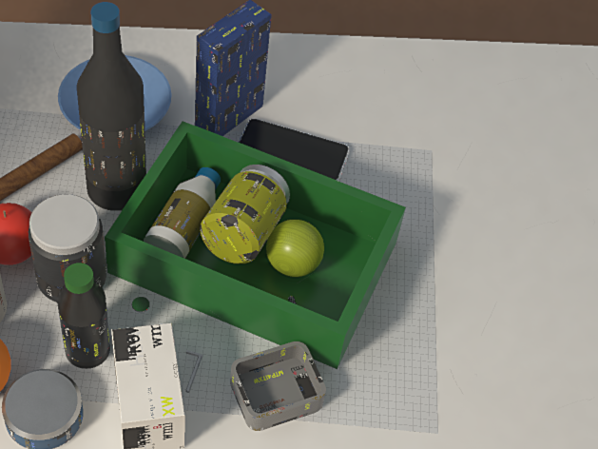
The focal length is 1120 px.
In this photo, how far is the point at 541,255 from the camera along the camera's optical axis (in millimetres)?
1426

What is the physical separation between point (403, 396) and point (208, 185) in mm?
350

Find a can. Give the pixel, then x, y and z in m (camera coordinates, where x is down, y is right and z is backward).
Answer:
(42, 409), at (0.198, -0.275, -1.200)

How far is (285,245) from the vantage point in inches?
51.96

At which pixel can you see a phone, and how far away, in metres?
[297,147], 1.485 metres

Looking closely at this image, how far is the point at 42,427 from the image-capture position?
118.8cm

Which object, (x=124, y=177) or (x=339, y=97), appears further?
(x=339, y=97)

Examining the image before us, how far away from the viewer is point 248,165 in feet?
4.58

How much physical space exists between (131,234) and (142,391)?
234 mm

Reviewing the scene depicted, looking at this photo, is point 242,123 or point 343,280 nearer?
point 343,280

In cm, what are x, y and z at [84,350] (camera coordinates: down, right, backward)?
(13.9, -23.8, -123.9)

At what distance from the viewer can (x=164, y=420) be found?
1.17 m

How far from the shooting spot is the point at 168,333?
121.9 centimetres

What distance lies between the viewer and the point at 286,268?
1333 mm

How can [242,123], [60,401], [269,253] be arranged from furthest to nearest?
[242,123]
[269,253]
[60,401]

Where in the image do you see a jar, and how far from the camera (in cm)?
(65, 241), 123.4 cm

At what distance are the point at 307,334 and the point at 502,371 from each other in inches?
9.38

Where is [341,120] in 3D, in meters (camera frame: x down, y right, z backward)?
(-0.142, 0.058, -1.532)

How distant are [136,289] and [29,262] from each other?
135mm

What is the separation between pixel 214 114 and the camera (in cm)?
144.4
